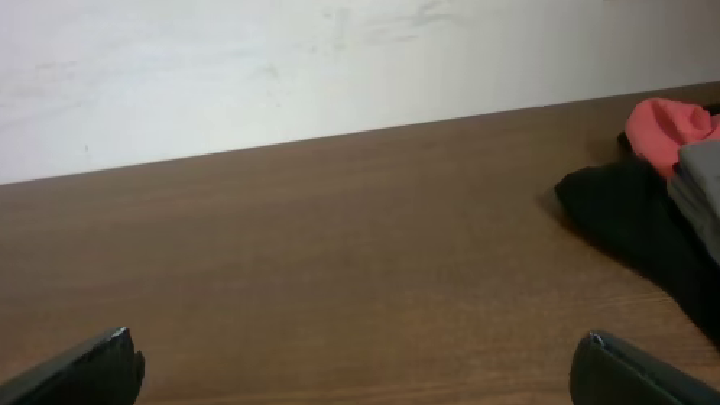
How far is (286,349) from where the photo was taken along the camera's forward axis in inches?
12.96

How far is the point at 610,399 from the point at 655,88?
67.8 cm

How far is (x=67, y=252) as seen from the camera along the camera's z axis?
1.544 ft

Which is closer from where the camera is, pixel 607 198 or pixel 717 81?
pixel 607 198

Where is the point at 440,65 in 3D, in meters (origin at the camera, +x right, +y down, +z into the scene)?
(0.103, -0.175, 0.595)

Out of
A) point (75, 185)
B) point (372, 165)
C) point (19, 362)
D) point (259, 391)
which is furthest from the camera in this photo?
point (75, 185)

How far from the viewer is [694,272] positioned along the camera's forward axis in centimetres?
31.7

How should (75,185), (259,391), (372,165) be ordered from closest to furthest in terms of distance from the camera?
(259,391) < (372,165) < (75,185)

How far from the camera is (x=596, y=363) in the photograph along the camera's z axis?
89 millimetres

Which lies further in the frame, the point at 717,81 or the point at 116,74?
the point at 717,81

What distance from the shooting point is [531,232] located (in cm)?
40.4

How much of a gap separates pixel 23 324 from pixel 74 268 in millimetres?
71

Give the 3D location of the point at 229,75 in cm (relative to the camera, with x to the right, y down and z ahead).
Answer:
(-16.5, -16.0, 58.4)

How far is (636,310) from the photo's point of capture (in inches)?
12.49

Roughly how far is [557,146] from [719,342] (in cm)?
28.3

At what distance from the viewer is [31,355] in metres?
0.35

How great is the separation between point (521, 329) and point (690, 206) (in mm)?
153

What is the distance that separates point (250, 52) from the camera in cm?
57.1

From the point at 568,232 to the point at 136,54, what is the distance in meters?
0.52

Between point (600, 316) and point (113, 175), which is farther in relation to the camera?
point (113, 175)

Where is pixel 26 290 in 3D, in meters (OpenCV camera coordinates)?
(-0.306, 0.080, 0.427)

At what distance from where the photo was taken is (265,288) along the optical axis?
1.267 feet

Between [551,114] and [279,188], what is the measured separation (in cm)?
35.9
